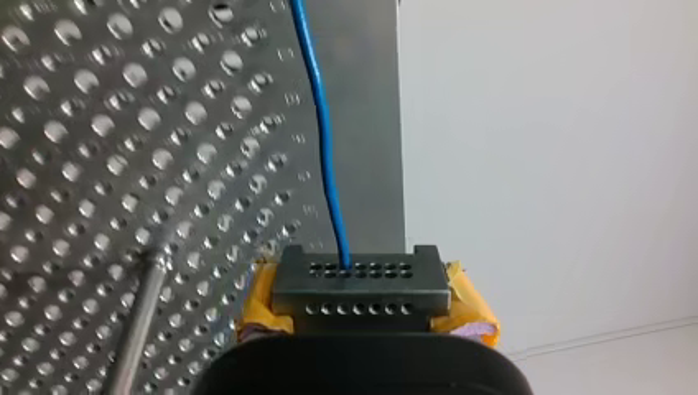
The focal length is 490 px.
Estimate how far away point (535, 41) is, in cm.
88.6
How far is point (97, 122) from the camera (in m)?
0.22
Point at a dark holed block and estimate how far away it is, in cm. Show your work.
Location: (381, 297)
Edge pixels: (274, 288), (448, 288)
Size in pixels = 448 - 274 = 174 px
Actual size: about 4.0 cm
Depth = focal length * actual size / size in pixels = 490 * 4.0 / 174 = 11.3 cm
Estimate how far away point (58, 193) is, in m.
0.23
